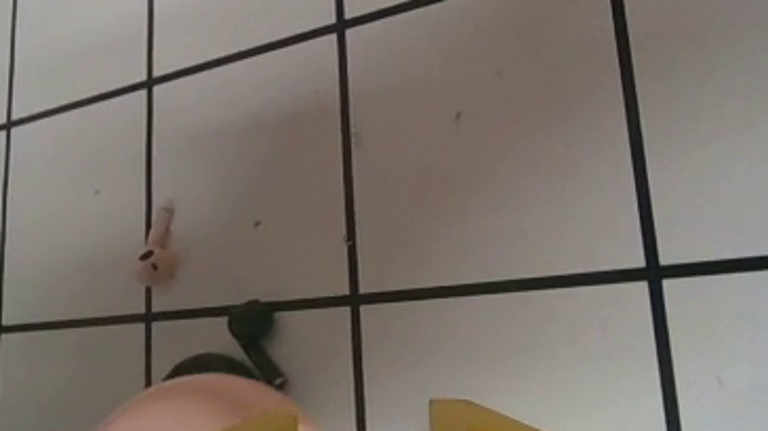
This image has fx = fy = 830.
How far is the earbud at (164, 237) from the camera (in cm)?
33.2
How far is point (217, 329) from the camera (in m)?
0.317
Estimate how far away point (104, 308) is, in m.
0.353
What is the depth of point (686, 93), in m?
0.236
